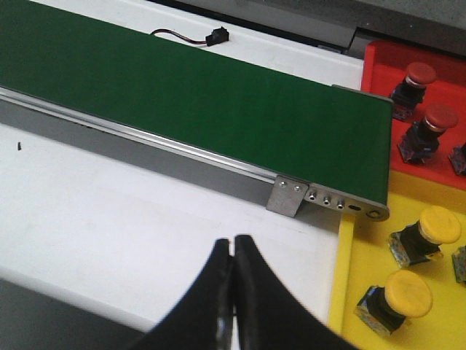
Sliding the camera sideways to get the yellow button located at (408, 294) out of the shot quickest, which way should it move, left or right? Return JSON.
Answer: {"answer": "left"}
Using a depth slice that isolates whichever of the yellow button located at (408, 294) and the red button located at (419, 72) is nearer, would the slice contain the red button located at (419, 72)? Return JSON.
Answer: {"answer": "no"}
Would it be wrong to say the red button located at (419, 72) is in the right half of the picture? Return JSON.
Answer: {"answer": "no"}
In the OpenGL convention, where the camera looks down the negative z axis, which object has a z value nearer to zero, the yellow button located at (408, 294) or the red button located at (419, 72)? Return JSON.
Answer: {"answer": "the yellow button"}
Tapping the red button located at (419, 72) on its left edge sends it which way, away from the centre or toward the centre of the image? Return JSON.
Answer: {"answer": "away from the centre"}
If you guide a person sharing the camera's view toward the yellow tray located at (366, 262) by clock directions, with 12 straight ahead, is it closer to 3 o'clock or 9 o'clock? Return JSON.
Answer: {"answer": "3 o'clock"}
